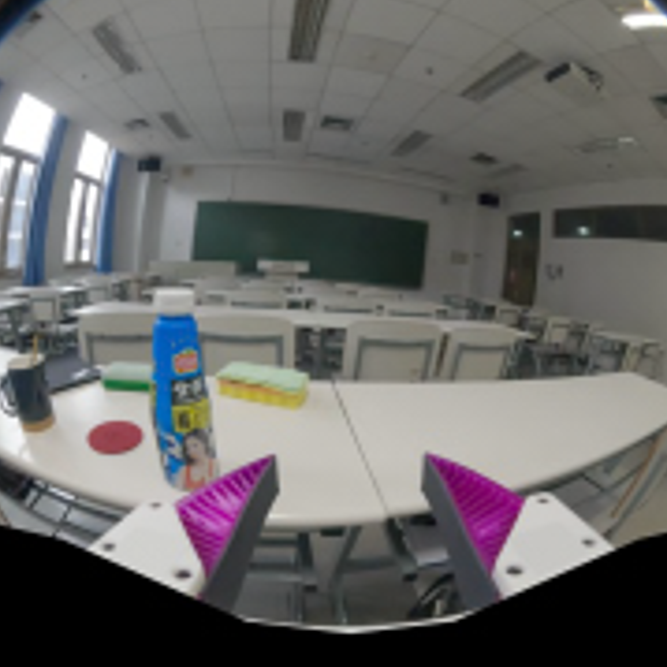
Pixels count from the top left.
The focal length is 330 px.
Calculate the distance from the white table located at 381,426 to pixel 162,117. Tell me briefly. Around 15.0ft, point to point.
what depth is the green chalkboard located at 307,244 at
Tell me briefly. Maybe 19.0ft.
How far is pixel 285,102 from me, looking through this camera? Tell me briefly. Pixel 285,102 sits about 9.9ft away.
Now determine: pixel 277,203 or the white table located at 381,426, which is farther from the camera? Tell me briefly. Pixel 277,203, I'd say.
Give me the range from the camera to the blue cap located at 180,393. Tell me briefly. Estimated at 0.8ft.
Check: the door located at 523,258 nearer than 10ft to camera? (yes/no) no
